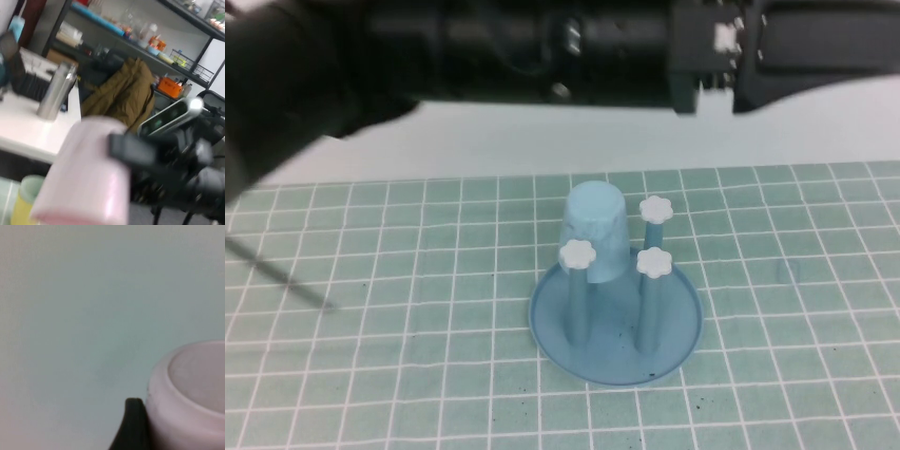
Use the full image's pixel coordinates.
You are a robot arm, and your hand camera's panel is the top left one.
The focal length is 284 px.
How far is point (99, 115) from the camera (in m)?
1.791
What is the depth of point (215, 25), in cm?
278.0
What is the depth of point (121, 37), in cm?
241.1
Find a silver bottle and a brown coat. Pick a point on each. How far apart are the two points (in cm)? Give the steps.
Silver bottle: pixel (56, 91), depth ≈ 113.0 cm
Brown coat: pixel (126, 93), depth ≈ 182.0 cm
Gap in the image plane ≈ 22.3 cm
Depth gap = 182.0 - 113.0 = 69.0 cm
Straight-line distance = sqrt(gap in the image plane^2 + depth gap^2) = sqrt(22.3^2 + 69.0^2) = 72.5 cm
